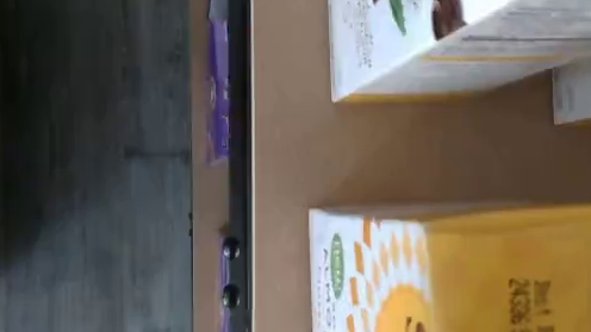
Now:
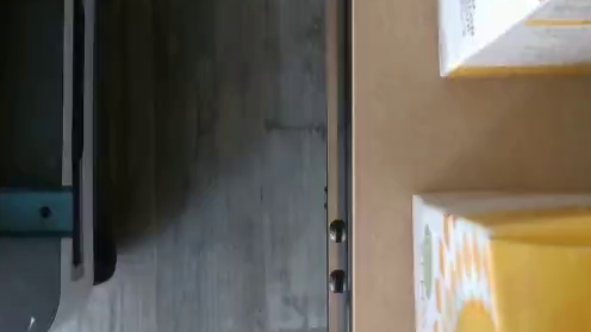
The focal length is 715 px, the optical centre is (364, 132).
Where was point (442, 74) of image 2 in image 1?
[334, 99]
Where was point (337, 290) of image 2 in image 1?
[231, 306]
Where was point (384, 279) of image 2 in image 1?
[283, 288]
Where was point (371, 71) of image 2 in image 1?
[270, 98]
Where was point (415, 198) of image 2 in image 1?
[312, 213]
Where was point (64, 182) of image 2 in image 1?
out of view
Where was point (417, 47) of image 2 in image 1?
[311, 76]
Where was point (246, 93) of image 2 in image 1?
[104, 119]
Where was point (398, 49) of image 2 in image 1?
[294, 78]
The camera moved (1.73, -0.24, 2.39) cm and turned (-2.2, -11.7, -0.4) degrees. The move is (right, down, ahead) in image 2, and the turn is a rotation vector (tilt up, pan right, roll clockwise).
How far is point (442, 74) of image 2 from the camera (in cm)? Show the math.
Same point in image 1: (334, 99)
Lens distortion: small
Corrected for the turn = (334, 99) rotated by (2.2, 11.7, 0.4) degrees = (482, 71)
Parallax in x = 482 - 442 = 40 px
Pixels from centre = 482 - 364 = 118 px
Depth = (focal length * move right - pixels from centre * move ahead) / parallax = (715 * 1.73 - 118 * 2.39) / 40 = (1236.95 - 282.02) / 40 = 954.93 / 40 = 23.9 cm
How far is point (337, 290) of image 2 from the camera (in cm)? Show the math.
Same point in image 1: (231, 306)
Lens distortion: small
Corrected for the turn = (231, 306) rotated by (2.2, 11.7, 0.4) degrees = (378, 274)
Parallax in x = 378 - 337 = 41 px
Pixels from centre = 378 - 364 = 14 px
Depth = (focal length * move right - pixels from centre * move ahead) / parallax = (715 * 1.73 - 14 * 2.39) / 41 = (1236.95 - 33.46) / 41 = 1203.49 / 41 = 29.4 cm
